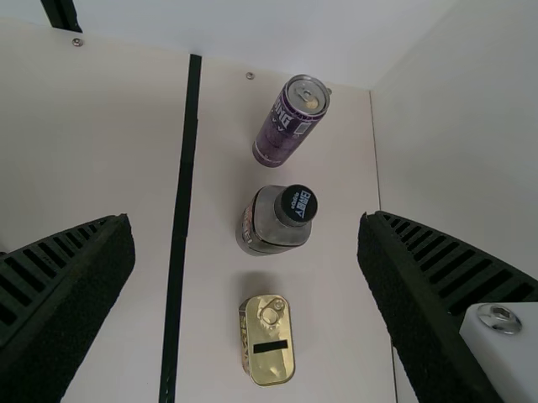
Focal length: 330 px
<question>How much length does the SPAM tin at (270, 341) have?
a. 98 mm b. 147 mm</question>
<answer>a</answer>
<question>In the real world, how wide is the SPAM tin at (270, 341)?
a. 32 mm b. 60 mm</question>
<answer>b</answer>
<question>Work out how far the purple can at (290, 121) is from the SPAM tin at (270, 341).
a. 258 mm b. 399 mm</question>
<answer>a</answer>
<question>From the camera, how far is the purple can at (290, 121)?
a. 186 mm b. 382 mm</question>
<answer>b</answer>
